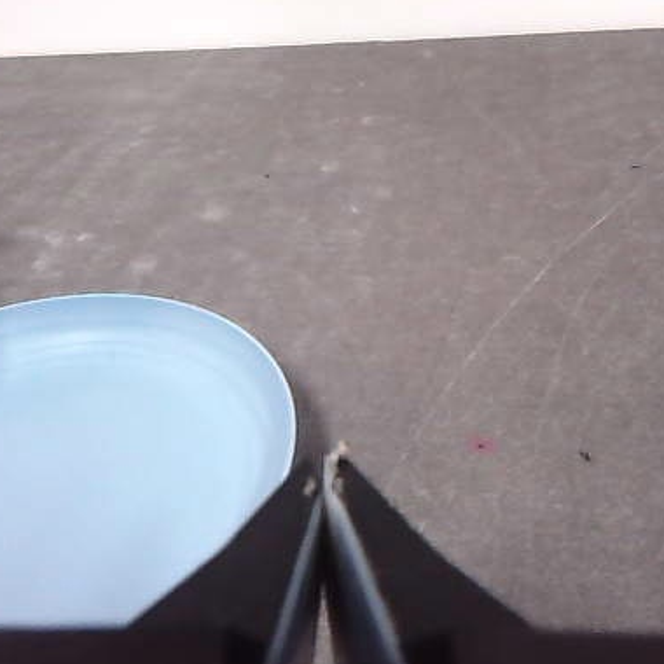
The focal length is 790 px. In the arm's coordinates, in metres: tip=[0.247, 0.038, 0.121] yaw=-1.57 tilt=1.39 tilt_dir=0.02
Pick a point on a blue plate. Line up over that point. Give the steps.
Blue plate: pixel (34, 465)
Spot straight below the gripper: below the picture
Gap right in the picture ≈ -0.117 m
Gap up in the picture ≈ 0.129 m
Picture right, in the arm's axes = (cos(yaw), sin(yaw)) = (cos(-1.57), sin(-1.57)) = (0.001, -1.000)
Picture up, in the arm's axes = (-sin(yaw), cos(yaw)) = (1.000, 0.001)
Move = gap right × picture right + gap up × picture up = -0.117 × (0.001, -1.000) + 0.129 × (1.000, 0.001) = (0.129, 0.117) m
Target = tip + move = (0.247, 0.038) + (0.129, 0.117) = (0.376, 0.155) m
Distance to move = √(0.129² + 0.117²) = 0.174 m
Lined up before the move (within 0.02 m)? 0.174 ≥ 0.02, so no
